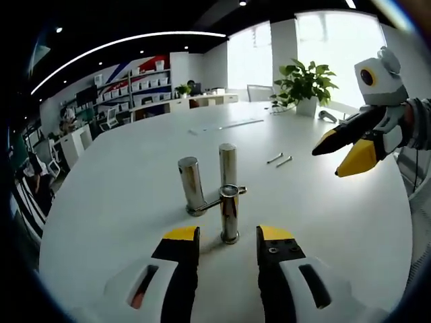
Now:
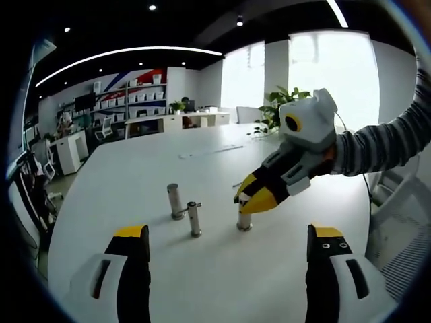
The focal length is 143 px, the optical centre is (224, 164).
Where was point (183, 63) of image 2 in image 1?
[186, 47]
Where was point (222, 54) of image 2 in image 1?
[226, 36]
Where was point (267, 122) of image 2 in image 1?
[285, 96]
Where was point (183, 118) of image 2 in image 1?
[190, 100]
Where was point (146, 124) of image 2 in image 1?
[152, 111]
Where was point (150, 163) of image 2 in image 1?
[156, 142]
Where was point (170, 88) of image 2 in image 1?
[174, 73]
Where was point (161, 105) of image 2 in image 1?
[167, 91]
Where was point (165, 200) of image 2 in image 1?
[179, 187]
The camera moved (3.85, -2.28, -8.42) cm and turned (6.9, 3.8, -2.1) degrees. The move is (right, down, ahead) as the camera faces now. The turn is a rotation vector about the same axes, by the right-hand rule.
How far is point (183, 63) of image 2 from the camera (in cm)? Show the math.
Match in image 1: (186, 47)
Lens distortion: too large to triangulate
Depth ≈ 445.0 cm
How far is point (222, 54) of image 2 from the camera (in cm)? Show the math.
Match in image 1: (226, 36)
Lens distortion: too large to triangulate
Depth ≈ 365.3 cm
